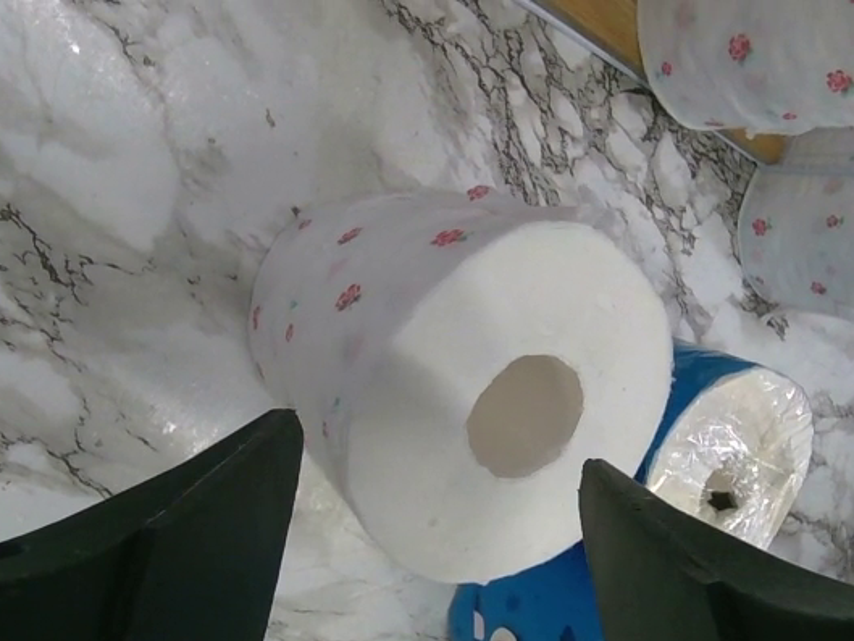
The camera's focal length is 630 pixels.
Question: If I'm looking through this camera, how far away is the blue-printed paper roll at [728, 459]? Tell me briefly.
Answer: Maybe 26.1 centimeters.

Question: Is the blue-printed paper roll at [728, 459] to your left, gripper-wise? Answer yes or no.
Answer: no

